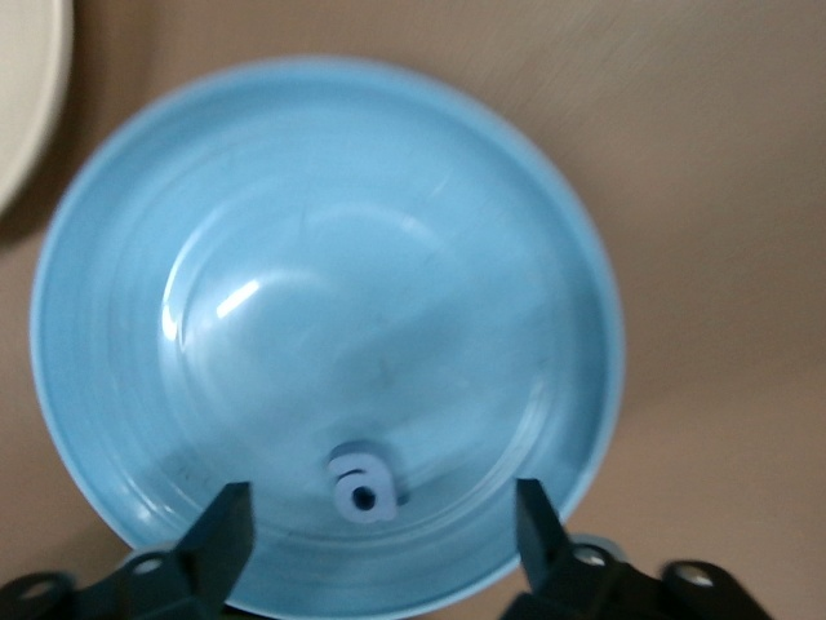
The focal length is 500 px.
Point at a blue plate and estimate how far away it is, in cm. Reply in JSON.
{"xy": [316, 265], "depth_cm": 18.2}
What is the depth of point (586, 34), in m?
0.165
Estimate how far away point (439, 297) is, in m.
0.183
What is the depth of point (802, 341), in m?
0.188
